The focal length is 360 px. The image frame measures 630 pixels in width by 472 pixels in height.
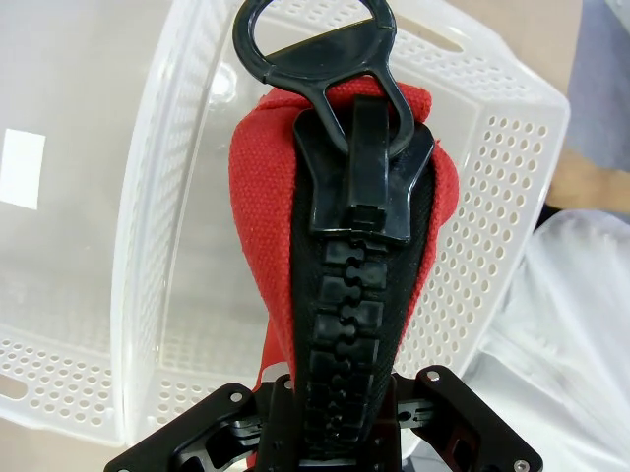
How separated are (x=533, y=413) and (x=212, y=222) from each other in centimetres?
36.6

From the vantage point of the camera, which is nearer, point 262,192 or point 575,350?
point 262,192

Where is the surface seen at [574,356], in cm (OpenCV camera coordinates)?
(26.0, 11.4, 28.0)

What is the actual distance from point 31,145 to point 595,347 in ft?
1.627

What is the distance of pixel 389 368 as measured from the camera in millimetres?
76

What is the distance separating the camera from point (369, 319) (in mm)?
71

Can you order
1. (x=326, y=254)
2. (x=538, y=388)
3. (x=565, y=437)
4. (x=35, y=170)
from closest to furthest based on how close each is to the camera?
(x=326, y=254)
(x=35, y=170)
(x=565, y=437)
(x=538, y=388)

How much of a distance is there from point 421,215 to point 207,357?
22.8 cm

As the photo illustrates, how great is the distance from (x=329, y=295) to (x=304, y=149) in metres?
0.030

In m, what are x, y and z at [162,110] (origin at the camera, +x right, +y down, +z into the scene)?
(-0.061, -0.053, 0.128)

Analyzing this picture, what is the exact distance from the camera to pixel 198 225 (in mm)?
220

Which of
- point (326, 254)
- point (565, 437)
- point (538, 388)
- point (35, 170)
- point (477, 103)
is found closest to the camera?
point (326, 254)

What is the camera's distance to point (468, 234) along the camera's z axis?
0.234m

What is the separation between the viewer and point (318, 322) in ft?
0.234

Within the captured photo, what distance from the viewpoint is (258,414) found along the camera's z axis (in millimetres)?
95

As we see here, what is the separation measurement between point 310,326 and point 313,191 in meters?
0.028

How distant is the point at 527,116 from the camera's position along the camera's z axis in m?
0.192

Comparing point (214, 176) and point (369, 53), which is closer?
point (369, 53)

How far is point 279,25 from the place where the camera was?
185 mm

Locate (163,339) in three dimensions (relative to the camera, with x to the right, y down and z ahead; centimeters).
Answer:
(-11.1, 7.1, 24.1)

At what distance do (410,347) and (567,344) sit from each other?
0.608 feet

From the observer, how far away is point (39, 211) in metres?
0.188

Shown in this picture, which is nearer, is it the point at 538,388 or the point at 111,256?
the point at 111,256
